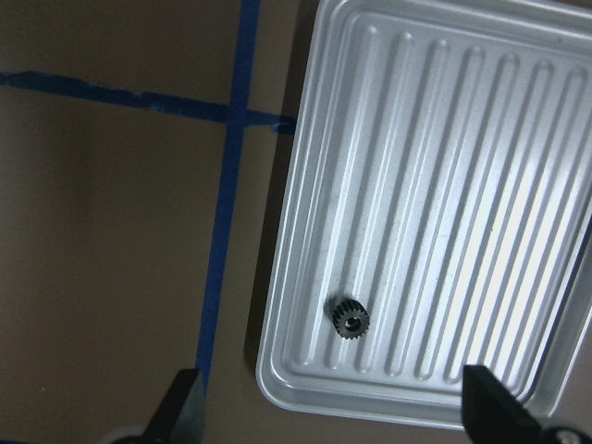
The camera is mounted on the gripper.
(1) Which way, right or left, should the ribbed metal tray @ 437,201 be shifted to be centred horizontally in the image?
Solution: left
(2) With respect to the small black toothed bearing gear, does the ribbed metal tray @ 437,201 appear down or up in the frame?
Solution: up
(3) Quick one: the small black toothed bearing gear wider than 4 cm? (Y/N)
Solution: N.
